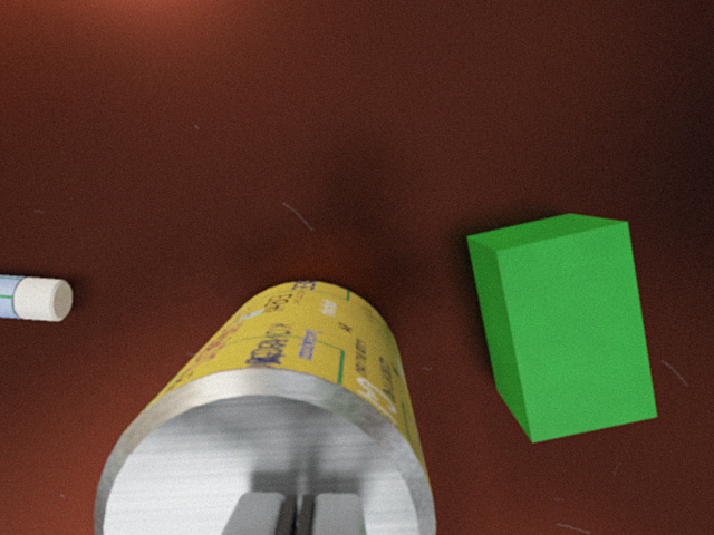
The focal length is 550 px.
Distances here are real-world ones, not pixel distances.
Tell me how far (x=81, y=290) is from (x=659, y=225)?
0.229m

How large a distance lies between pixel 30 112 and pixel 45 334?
8.7cm

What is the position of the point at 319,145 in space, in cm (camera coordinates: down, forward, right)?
(-4.7, 21.0, -1.4)

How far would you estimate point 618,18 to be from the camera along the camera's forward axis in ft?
0.665

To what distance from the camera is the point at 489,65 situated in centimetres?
20.5

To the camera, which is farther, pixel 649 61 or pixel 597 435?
pixel 597 435

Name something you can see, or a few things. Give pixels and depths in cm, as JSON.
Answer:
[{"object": "block", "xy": [563, 323], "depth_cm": 17.2}, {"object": "can", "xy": [275, 422], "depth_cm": 11.1}]

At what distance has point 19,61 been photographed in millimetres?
206

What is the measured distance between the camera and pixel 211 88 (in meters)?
0.207

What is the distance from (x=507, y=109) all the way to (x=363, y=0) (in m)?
0.067

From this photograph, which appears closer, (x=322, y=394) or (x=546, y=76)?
(x=322, y=394)

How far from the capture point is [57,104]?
0.208 meters

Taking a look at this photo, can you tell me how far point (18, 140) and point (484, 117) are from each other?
178 mm

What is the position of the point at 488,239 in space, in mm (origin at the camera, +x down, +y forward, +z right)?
(-10, 197, 47)

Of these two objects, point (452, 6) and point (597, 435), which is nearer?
point (452, 6)

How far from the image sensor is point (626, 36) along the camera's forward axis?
0.204 m

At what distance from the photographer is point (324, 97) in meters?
0.207

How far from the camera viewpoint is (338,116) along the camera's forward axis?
20.8 centimetres
